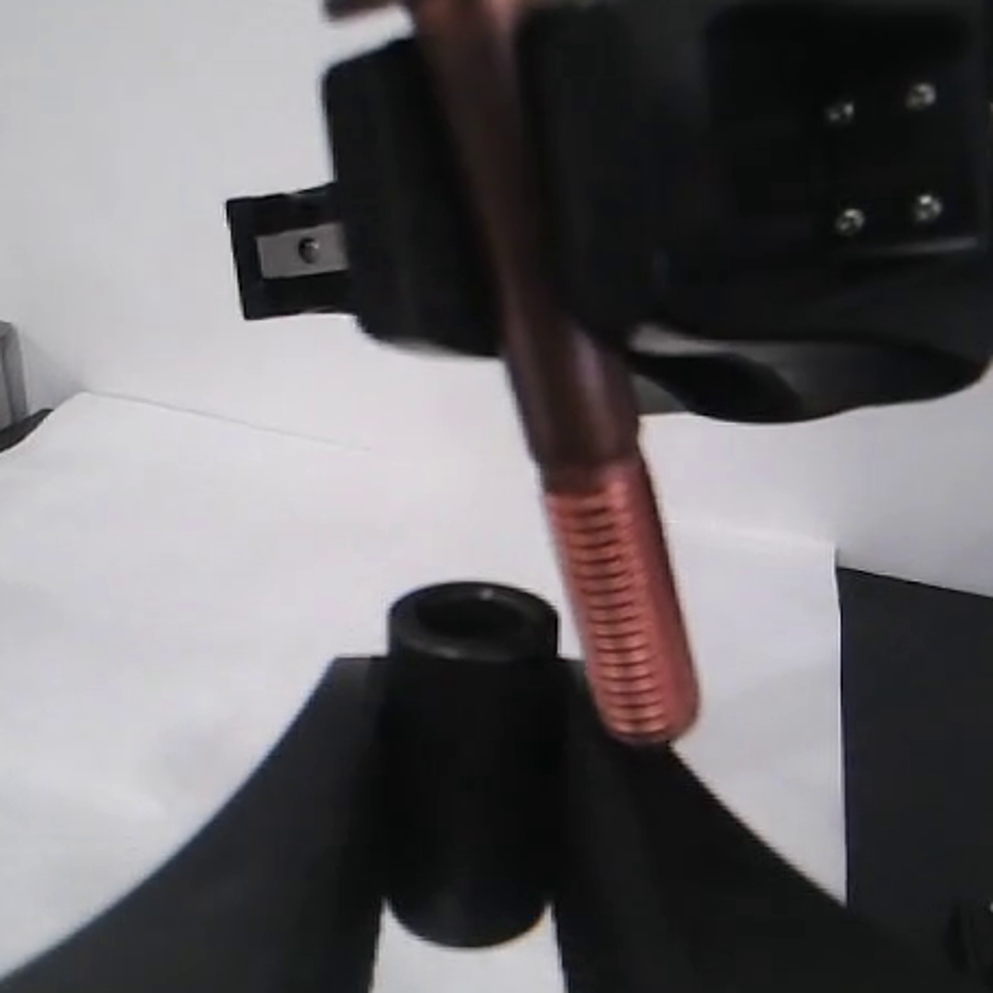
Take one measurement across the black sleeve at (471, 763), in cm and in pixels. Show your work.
Real size ≈ 3.6 cm
Edges: (471, 582), (471, 948)
Size in the image = 948 − 582 = 366 px
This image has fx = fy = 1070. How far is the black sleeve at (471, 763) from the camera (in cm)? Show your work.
Depth = focal length × real size / size in the image = 1070 × 3.6 / 366 = 10.5 cm
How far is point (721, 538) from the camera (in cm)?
70.3
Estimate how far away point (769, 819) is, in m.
0.50
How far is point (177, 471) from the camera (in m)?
0.72
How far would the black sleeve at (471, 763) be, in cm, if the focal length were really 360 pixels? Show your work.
Depth = focal length × real size / size in the image = 360 × 3.6 / 366 = 3.5 cm
